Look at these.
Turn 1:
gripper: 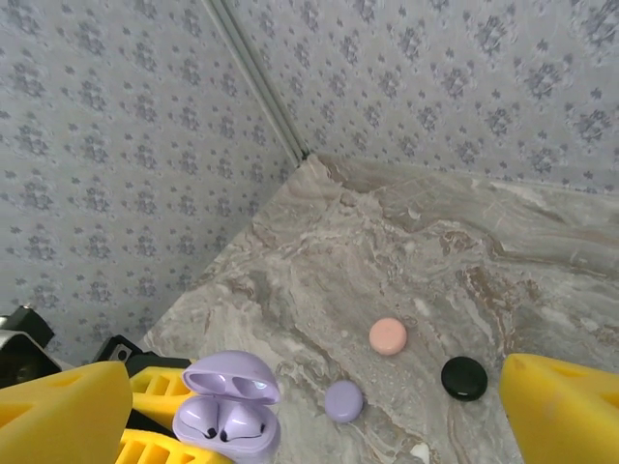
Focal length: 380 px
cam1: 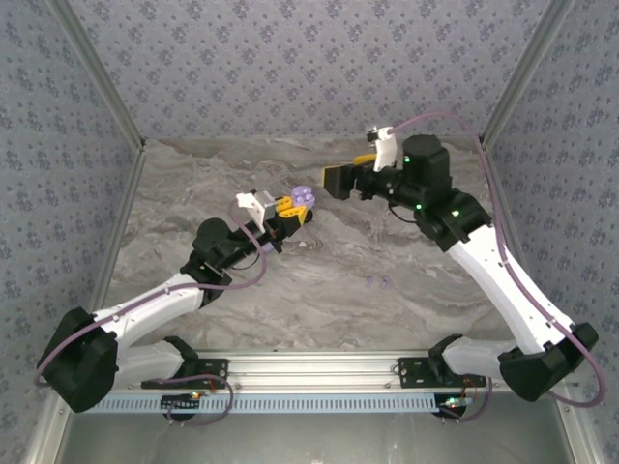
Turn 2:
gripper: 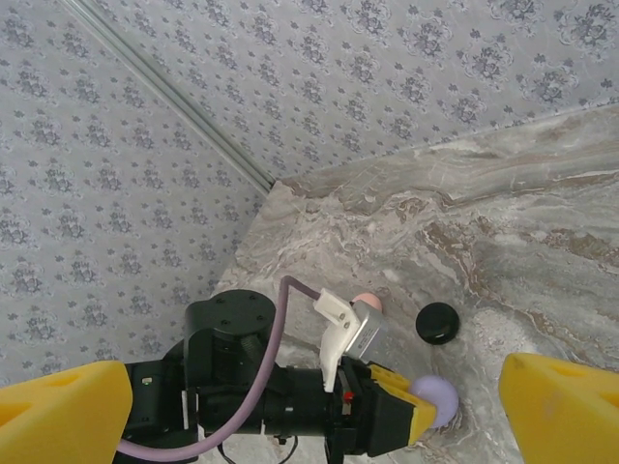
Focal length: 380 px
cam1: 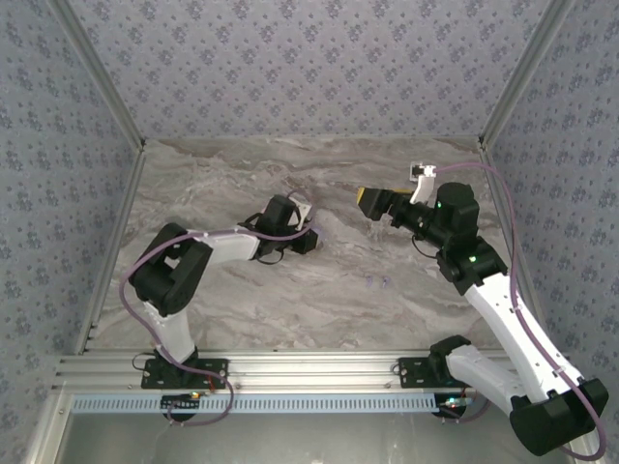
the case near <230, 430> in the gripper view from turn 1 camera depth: 153 mm
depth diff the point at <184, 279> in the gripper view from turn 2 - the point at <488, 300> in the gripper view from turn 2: 429 mm
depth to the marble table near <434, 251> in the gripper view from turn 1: 568 mm
